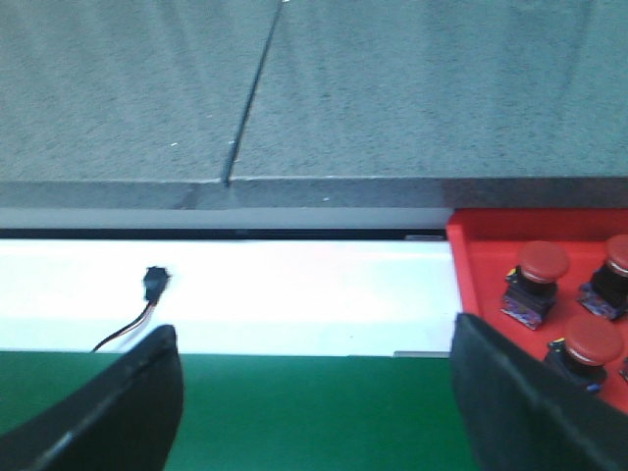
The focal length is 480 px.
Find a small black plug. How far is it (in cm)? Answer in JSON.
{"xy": [155, 279], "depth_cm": 48.2}
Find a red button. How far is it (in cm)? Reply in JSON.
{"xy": [594, 342], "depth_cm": 32.8}
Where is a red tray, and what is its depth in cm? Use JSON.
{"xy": [487, 237], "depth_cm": 49.1}
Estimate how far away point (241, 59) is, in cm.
62.0
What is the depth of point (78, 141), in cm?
51.5
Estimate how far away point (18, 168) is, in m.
0.49
